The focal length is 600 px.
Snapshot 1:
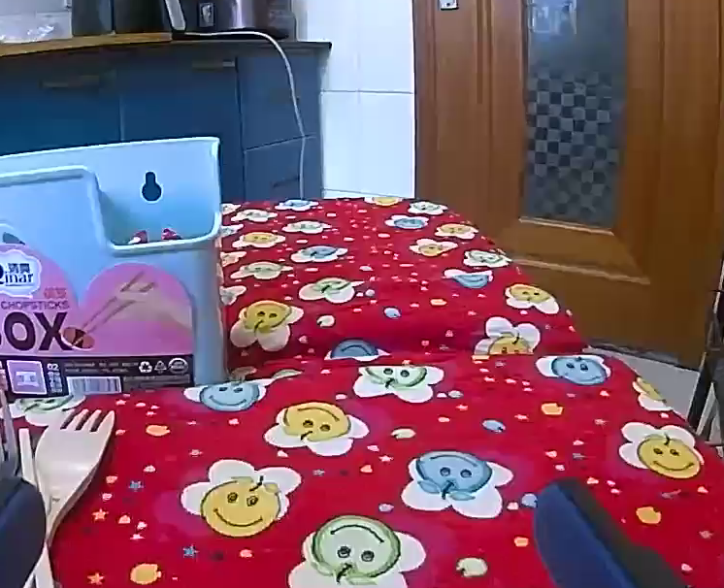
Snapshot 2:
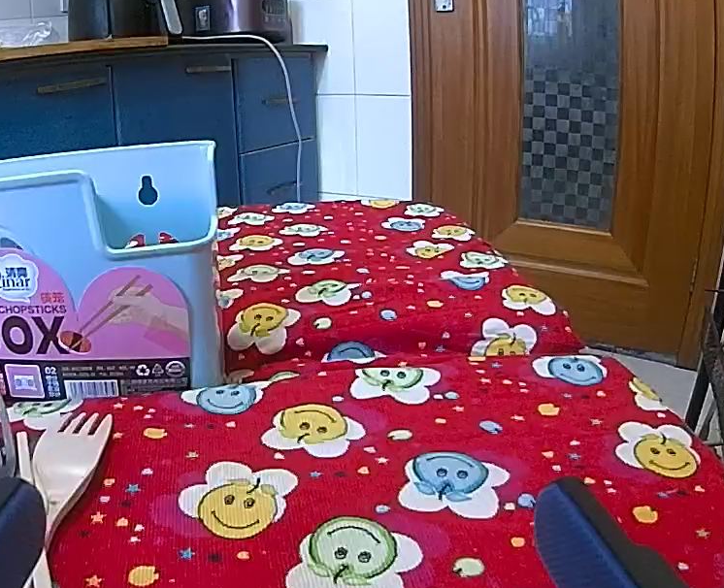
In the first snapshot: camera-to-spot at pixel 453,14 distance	1402 millimetres
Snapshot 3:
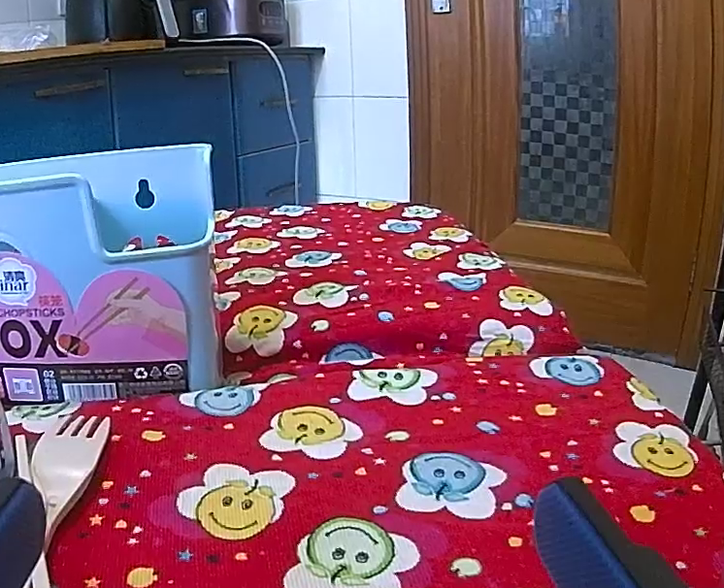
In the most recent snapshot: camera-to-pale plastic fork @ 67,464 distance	187 millimetres
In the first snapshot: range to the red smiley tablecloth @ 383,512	183 millimetres
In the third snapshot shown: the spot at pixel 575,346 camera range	343 millimetres
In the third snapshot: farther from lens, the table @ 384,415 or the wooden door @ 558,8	The wooden door
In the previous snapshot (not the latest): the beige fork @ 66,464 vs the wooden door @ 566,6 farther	The wooden door
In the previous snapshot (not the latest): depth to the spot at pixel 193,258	247 millimetres
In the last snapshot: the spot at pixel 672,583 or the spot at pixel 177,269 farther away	The spot at pixel 177,269
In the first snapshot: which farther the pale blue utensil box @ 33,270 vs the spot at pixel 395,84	The spot at pixel 395,84
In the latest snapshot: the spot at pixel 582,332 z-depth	1554 millimetres
